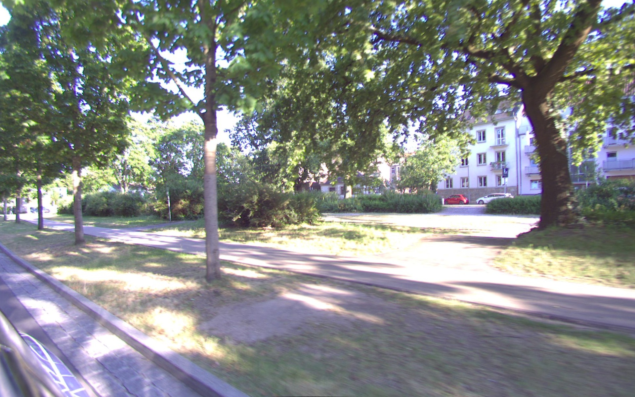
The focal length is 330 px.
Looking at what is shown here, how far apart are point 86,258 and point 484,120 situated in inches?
597

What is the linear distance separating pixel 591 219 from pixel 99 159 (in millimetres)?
13797

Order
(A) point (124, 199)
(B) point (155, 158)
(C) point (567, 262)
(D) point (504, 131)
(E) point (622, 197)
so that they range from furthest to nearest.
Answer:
(B) point (155, 158) > (D) point (504, 131) > (A) point (124, 199) > (E) point (622, 197) > (C) point (567, 262)

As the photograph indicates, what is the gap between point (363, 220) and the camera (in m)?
25.1

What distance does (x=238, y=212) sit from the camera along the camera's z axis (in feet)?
42.8

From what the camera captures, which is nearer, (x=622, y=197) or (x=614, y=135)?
(x=614, y=135)

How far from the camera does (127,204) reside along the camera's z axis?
2589 centimetres

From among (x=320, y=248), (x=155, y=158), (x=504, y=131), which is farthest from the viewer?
(x=155, y=158)

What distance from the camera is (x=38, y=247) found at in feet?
38.4

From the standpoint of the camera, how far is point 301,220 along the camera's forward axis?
12.7 metres

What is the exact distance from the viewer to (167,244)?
10590mm

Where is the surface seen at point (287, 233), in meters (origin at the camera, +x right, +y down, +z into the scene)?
(-0.85, 1.20, 11.33)

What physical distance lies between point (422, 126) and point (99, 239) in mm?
13919

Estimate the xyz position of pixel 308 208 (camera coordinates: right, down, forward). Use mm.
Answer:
(-180, 429, 13068)

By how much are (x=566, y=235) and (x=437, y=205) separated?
21.1 m

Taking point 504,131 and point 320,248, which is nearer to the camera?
point 320,248

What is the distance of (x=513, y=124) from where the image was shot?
4553cm

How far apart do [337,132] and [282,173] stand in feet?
7.31

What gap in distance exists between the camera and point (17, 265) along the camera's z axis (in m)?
8.55

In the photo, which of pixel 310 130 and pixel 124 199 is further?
pixel 124 199

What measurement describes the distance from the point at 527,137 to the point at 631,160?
34.3 feet

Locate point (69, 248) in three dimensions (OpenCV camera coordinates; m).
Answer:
(-7.25, 1.50, 9.84)

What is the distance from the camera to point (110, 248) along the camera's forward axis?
10093 millimetres
